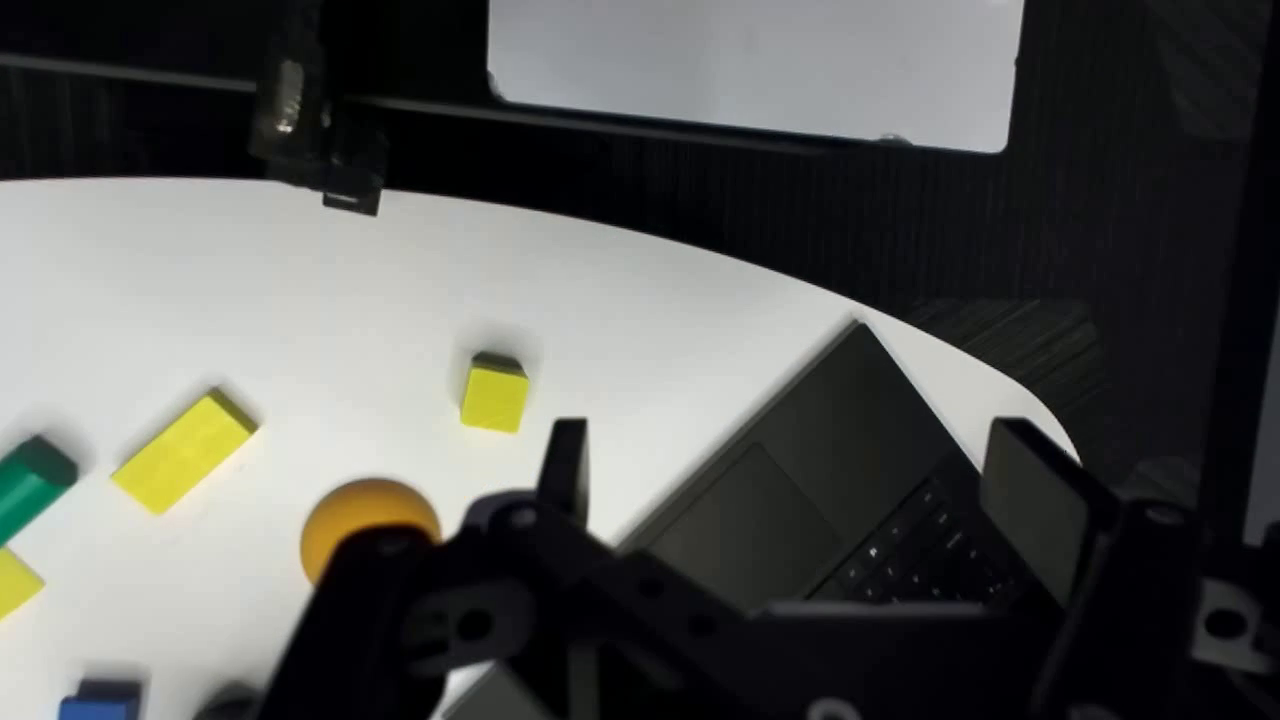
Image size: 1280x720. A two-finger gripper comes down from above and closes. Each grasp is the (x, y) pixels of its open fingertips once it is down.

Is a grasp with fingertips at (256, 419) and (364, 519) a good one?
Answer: No

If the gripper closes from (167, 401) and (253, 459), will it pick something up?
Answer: Yes

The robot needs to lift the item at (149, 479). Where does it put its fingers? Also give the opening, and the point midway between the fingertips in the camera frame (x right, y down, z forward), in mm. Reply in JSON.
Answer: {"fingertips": [[147, 414], [231, 484]], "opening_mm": 51, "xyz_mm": [-226, 43, 364]}

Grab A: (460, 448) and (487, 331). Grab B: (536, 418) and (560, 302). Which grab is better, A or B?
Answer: A

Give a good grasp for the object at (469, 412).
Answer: [[443, 385], [541, 401]]

